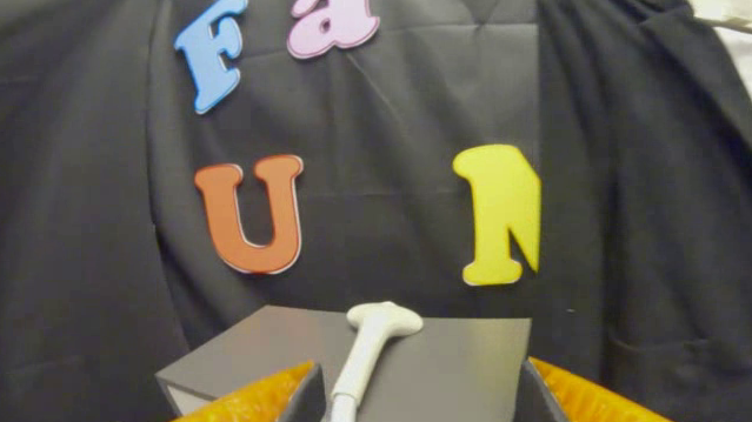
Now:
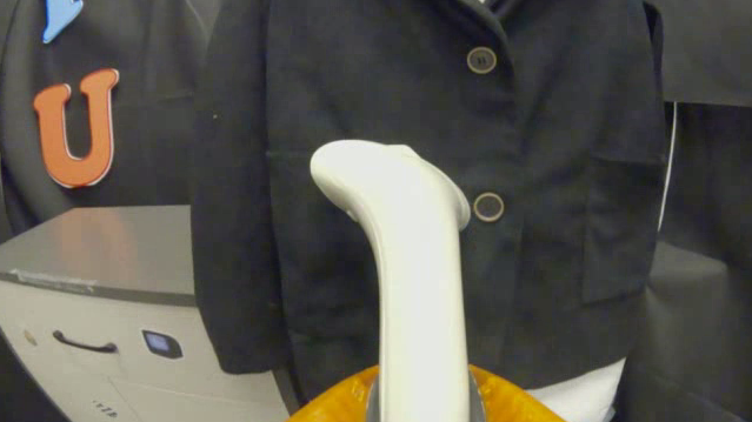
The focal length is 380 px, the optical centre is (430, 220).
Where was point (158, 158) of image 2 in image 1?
[353, 254]
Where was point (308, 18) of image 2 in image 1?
[666, 201]
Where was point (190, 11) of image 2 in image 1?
[378, 97]
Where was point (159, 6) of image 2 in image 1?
[338, 86]
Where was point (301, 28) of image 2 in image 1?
[661, 214]
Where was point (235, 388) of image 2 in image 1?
out of view
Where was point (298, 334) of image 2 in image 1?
out of view
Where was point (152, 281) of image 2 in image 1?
out of view
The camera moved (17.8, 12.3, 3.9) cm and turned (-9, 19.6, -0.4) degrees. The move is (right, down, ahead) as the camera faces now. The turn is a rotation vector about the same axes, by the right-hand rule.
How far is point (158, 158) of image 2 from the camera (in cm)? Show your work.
In image 1: (353, 254)
Lens distortion: too large to triangulate
Estimated depth ≈ 64.0 cm
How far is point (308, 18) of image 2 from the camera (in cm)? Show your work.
In image 1: (666, 201)
Lens distortion: too large to triangulate
Estimated depth ≈ 24.2 cm
